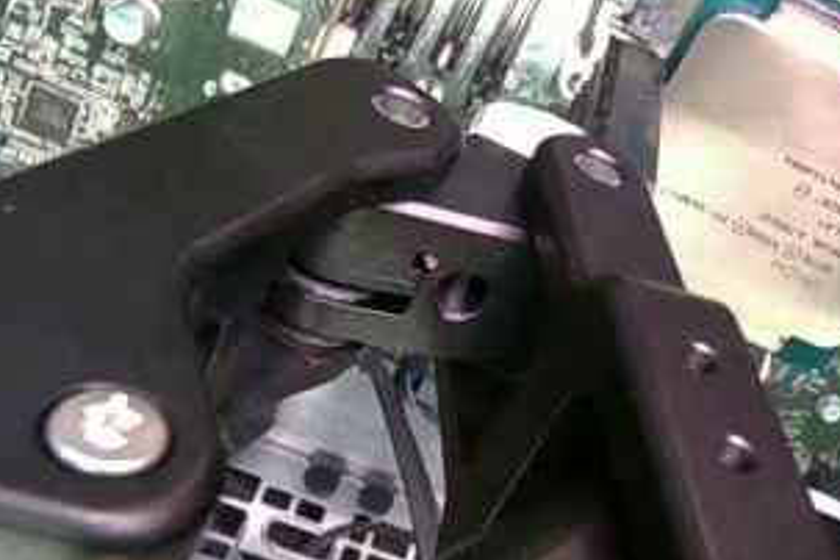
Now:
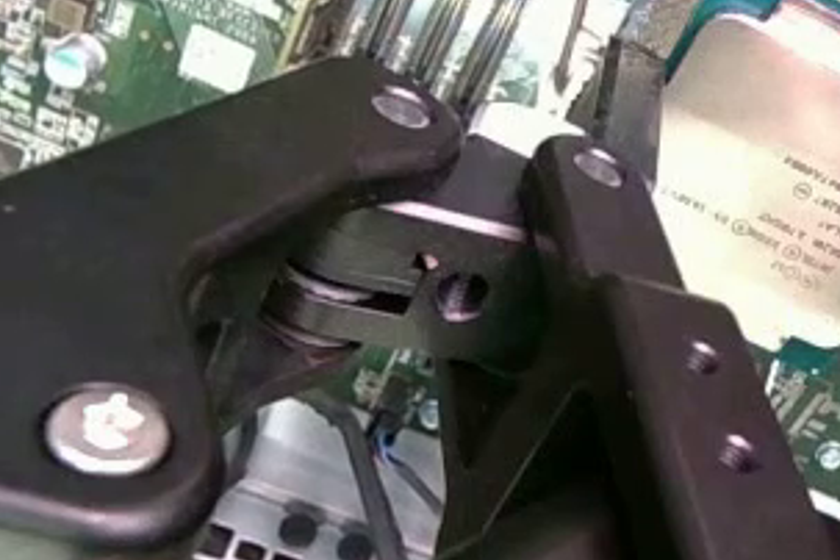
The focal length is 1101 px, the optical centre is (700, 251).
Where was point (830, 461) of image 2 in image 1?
[830, 415]
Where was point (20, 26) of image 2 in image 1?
out of view
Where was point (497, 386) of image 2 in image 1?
on the gripper
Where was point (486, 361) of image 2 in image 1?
on the gripper
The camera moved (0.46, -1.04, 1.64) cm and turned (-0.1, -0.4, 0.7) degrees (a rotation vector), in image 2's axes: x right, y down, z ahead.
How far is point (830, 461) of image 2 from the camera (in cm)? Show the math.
Match in image 1: (830, 415)
Lens distortion: small
With the camera's turn undone = (830, 415) rotated by (0.1, 0.4, -0.7) degrees = (840, 412)
Shift in y = 412 - 461 = -49 px
Pixels from centre = 412 - 251 = 161 px
Depth = (focal length * move down - pixels from centre * move ahead) / shift = (1101 * (-1.04) - 161 * 1.64) / (-49) = (-1145.04 - 264.04) / (-49) = -1409.08 / (-49) = 28.8 cm
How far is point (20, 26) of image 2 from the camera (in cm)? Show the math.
Match in image 1: out of view, so can't triangulate
Depth: about 21.8 cm
